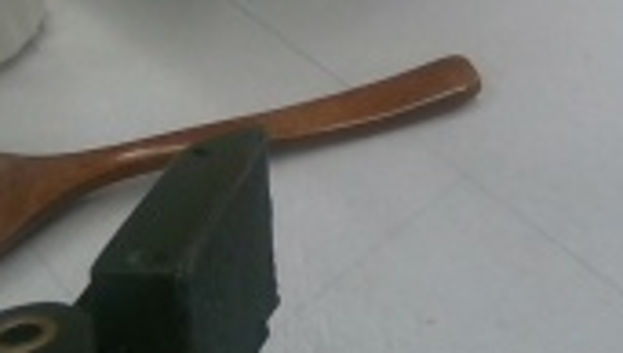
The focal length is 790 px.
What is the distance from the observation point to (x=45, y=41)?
9.85 inches

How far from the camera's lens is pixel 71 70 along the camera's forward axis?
24.1 centimetres

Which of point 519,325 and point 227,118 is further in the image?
point 227,118

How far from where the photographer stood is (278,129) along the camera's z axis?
0.700ft

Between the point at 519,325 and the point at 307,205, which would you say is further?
the point at 307,205

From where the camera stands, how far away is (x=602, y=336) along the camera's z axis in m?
0.173

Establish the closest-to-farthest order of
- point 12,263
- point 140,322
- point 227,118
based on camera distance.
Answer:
point 140,322
point 12,263
point 227,118

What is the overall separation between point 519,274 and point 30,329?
0.134 meters

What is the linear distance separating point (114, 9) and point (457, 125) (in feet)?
0.386

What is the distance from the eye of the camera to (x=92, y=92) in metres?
0.235

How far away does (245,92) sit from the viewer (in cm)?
23.1

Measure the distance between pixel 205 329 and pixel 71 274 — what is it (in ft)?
0.418

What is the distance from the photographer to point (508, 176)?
0.204m

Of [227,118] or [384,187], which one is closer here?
[384,187]

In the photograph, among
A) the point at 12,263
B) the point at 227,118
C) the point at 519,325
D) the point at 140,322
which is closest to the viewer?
the point at 140,322

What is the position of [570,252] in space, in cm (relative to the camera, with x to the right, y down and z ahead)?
(6.3, 1.9, 18.8)

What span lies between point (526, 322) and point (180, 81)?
0.121 metres

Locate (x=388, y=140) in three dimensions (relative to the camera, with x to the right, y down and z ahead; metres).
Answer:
(0.021, -0.010, 0.215)

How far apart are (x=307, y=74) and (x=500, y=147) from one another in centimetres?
6.1

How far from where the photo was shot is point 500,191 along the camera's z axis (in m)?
0.201

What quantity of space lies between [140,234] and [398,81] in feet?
0.500

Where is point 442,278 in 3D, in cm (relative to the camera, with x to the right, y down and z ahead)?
(3.1, 2.4, 18.6)

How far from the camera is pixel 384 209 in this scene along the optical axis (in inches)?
7.89
